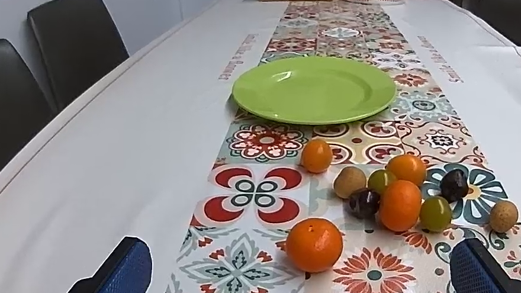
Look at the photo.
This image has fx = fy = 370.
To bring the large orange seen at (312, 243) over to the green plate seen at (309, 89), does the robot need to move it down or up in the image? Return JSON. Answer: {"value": "up"}
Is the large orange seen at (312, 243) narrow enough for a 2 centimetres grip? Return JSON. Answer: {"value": false}
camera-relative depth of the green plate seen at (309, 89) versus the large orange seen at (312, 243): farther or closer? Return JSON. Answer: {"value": "farther"}
